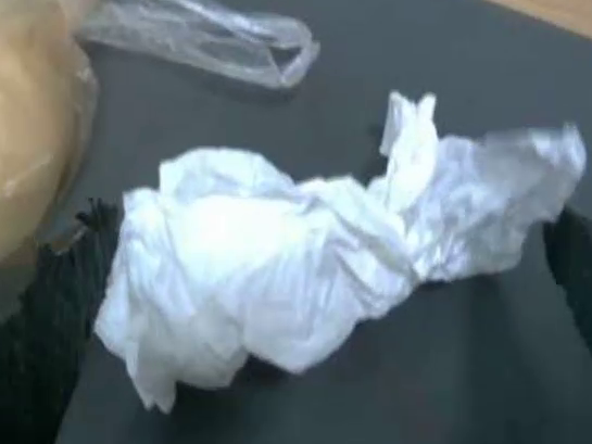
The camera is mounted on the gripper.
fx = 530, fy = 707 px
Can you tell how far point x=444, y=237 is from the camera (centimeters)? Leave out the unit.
13.3
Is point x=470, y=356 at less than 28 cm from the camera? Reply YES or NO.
YES
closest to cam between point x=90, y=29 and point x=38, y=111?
point x=38, y=111
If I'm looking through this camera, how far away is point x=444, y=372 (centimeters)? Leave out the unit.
13.2
